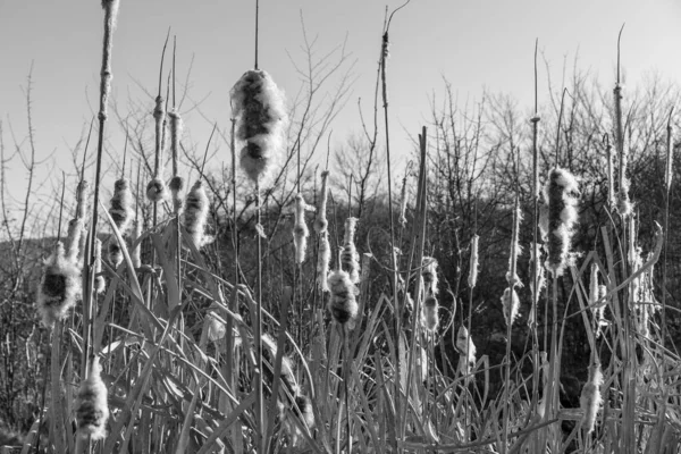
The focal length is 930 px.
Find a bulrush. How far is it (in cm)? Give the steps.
Pixel: (322, 235)
Edge pixels: (322, 171), (322, 291)
Size in pixels = 291 − 171 = 120 px
Actual size ≈ 23.0 cm
Depth = focal length × actual size ÷ size in pixels = 930 × 23.0 ÷ 120 = 178.2 cm
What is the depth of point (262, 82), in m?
1.044
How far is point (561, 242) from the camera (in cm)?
139.8
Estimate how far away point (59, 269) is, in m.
1.061
